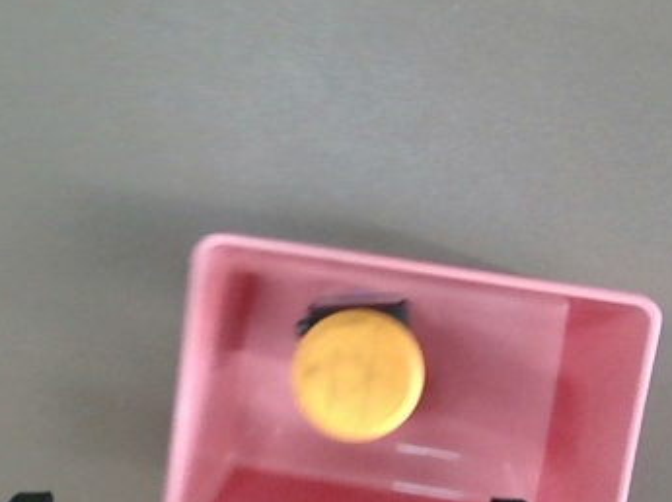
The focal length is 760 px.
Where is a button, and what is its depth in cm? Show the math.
Location: (361, 376)
Edges: (291, 375), (425, 375)
Size in pixels = 425 − 291 = 134 px
Real size ≈ 4.0 cm
Depth = focal length × real size ÷ size in pixels = 760 × 4.0 ÷ 134 = 22.7 cm
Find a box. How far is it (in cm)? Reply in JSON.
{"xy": [614, 419], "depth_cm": 24.9}
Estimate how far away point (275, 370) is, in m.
0.306
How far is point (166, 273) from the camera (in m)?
0.308
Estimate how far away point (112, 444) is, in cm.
31.5
